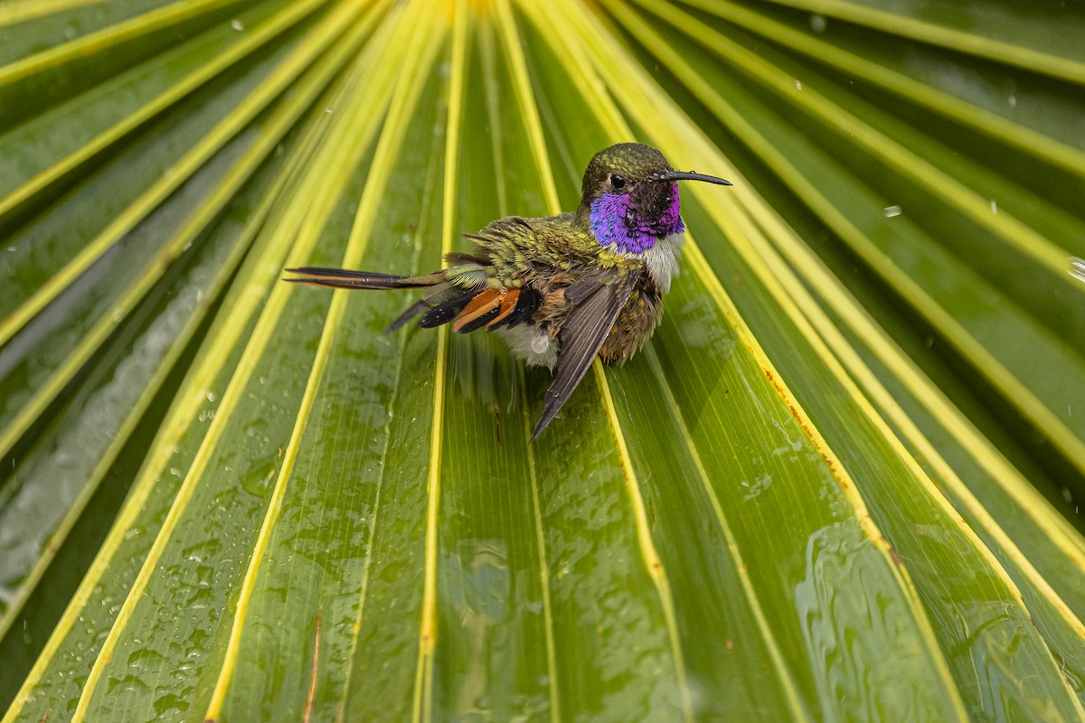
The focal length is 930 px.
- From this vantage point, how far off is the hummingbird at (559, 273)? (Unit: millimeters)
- about 148 millimeters
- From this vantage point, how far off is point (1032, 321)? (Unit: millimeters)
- about 129 millimeters
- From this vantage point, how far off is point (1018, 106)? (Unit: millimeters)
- about 130 millimeters
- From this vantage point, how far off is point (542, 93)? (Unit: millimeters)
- about 172 millimeters
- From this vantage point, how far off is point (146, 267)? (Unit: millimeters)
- about 150 millimeters
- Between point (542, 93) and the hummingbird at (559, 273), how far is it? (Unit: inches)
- about 1.7 inches
